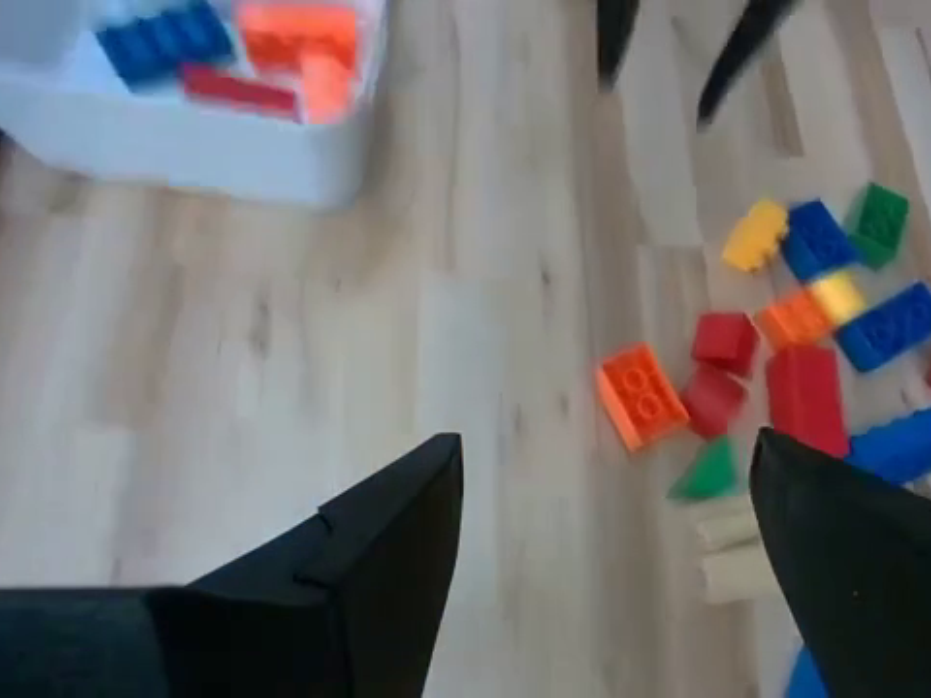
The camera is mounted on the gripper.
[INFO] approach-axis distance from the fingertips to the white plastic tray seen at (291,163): 231mm
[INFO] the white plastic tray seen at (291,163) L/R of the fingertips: left
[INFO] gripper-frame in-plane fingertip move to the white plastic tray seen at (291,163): left: 139mm / up: 38mm
